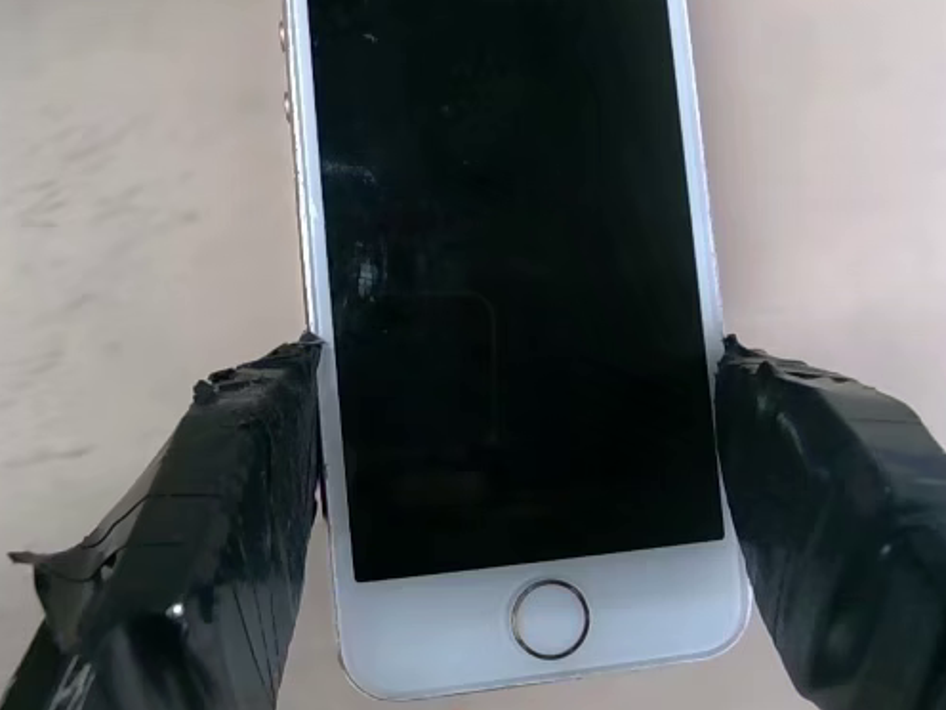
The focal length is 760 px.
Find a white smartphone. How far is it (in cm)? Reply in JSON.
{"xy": [514, 291], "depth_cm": 9.8}
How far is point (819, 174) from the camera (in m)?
0.129
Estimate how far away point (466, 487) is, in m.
0.095
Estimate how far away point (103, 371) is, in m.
0.119
